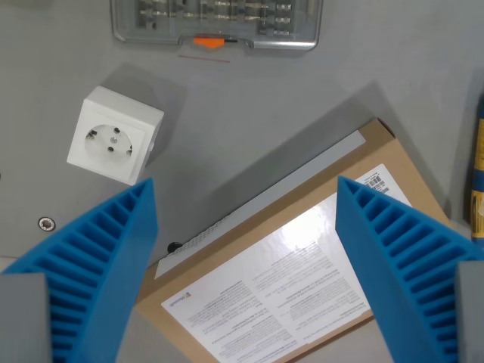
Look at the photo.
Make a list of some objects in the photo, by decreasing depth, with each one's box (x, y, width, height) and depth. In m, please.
white power socket: [67, 86, 97, 99], 0.404 m
brown cardboard box: [136, 120, 313, 242], 0.384 m

